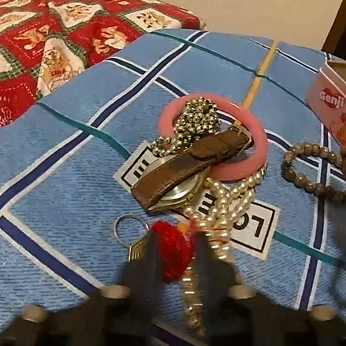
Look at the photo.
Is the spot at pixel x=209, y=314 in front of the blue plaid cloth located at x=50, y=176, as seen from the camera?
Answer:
Yes.
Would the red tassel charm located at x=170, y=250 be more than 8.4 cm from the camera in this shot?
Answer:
Yes.
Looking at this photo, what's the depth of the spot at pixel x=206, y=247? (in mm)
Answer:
Approx. 109 mm.
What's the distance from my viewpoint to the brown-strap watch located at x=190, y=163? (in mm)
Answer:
Approx. 147 mm.
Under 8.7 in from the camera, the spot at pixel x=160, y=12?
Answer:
No.
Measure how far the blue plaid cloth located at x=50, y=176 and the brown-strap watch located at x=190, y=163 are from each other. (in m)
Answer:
Approx. 0.08 m.
